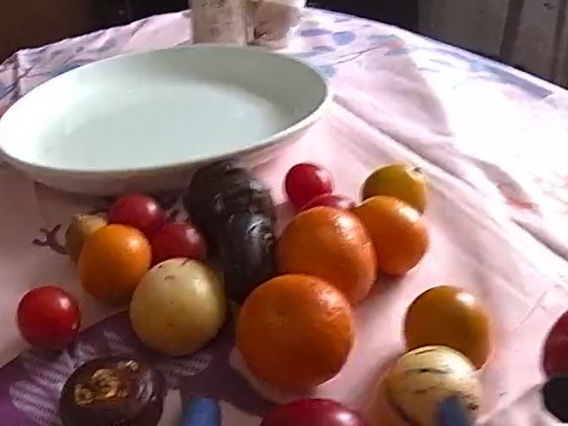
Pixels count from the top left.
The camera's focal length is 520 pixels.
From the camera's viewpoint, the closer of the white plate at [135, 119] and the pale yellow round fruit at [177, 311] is the pale yellow round fruit.
